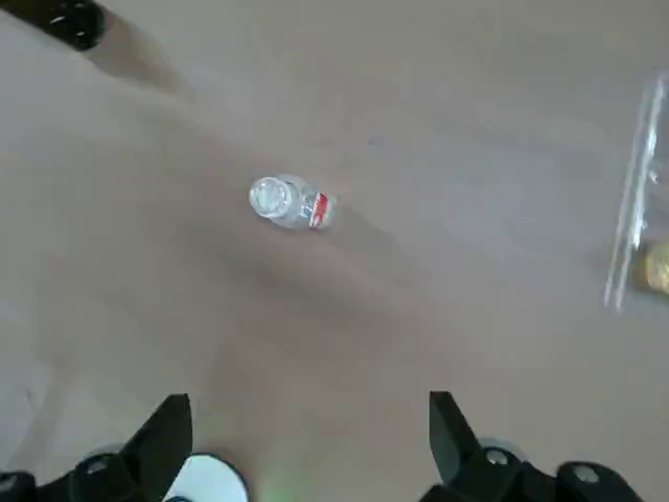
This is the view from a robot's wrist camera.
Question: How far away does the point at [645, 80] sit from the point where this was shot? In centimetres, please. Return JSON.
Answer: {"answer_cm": 50.4}

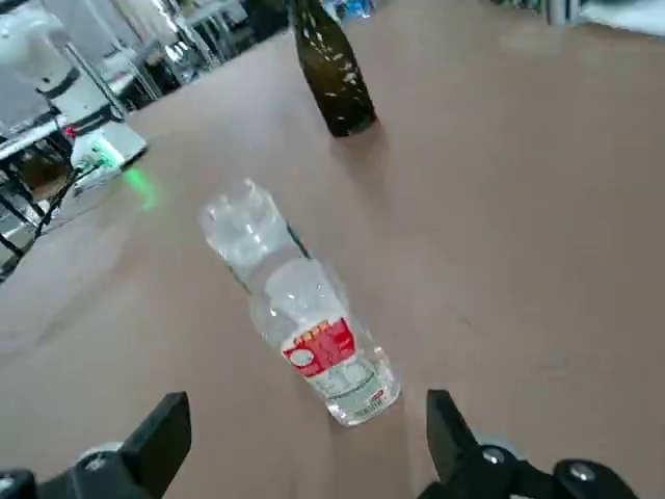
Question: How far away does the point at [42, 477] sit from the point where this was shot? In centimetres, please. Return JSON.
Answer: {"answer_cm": 39.4}

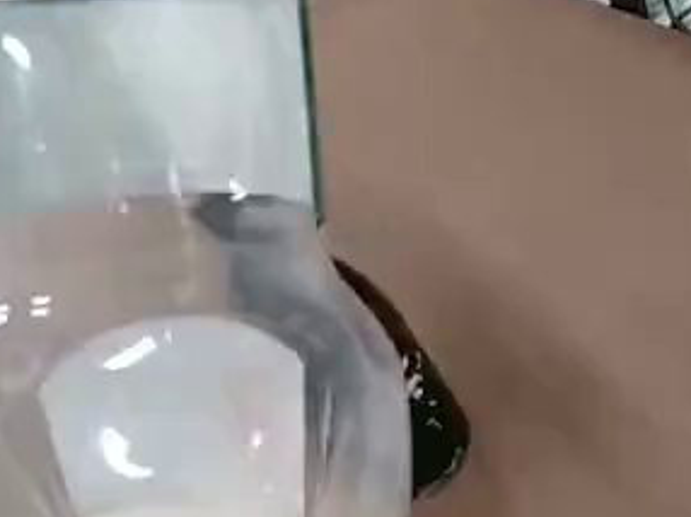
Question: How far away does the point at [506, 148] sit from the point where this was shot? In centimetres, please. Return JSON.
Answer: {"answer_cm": 83.1}

